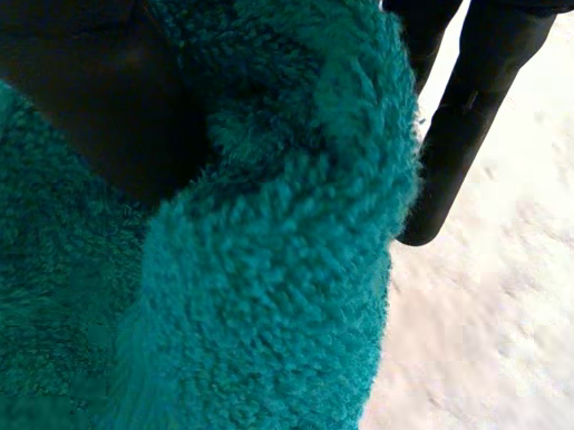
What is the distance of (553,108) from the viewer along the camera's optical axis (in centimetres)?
65.1

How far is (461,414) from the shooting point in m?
0.485

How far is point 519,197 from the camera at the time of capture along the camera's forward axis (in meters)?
0.590

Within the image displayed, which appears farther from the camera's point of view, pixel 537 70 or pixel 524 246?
pixel 537 70

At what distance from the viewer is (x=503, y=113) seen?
24.77 inches

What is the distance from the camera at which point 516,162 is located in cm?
60.7

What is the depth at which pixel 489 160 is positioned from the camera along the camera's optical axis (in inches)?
23.58

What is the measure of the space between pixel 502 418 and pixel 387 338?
6.33 inches

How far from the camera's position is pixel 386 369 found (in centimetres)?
48.5

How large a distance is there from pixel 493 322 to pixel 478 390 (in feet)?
0.271

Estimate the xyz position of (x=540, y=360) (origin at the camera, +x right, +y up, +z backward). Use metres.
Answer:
(0.305, -0.175, -0.523)

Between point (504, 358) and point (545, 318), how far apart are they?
0.081 m

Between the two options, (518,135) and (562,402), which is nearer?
(562,402)

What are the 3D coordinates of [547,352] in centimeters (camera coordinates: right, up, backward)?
(31.7, -16.7, -52.8)

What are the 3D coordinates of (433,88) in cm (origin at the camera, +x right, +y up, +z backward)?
(20.1, 17.4, -61.5)

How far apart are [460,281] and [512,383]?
13.1cm

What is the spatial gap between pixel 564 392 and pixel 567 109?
1.319ft

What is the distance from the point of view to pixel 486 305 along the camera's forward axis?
20.94 inches

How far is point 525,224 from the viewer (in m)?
0.579

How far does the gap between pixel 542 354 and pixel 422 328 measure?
15.7 cm
